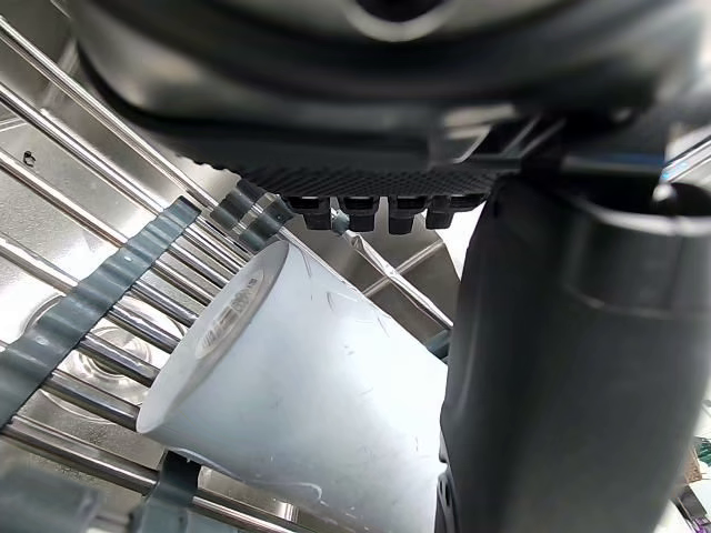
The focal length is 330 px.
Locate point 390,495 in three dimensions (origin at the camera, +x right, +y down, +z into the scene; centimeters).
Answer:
(0.6, 7.0, 11.0)

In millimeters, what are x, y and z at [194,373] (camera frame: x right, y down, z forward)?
(-59, 30, 110)

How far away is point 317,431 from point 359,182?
7.4 centimetres

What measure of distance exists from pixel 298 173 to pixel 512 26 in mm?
50

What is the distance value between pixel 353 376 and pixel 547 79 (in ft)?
0.29

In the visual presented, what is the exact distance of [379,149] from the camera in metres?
0.06

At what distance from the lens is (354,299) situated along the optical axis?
120mm

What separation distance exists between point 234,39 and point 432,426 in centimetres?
11.7

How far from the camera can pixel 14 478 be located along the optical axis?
0.440ft

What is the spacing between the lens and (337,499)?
107 millimetres

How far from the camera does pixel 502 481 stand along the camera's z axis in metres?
0.06

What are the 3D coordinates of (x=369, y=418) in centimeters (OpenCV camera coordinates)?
(-0.1, 4.3, 10.5)

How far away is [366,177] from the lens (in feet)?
0.23

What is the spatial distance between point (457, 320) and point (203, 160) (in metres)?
0.06

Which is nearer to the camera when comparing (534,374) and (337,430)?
(534,374)

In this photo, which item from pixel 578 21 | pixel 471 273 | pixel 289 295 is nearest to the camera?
pixel 578 21

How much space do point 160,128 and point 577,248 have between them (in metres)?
0.07

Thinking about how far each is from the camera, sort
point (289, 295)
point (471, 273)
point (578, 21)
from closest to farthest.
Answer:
point (578, 21)
point (471, 273)
point (289, 295)

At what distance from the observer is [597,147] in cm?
4.9

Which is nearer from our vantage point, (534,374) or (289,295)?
(534,374)

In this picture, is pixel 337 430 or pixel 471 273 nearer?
pixel 471 273

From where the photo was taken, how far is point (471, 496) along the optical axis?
64 millimetres

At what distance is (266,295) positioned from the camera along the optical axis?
0.10 metres
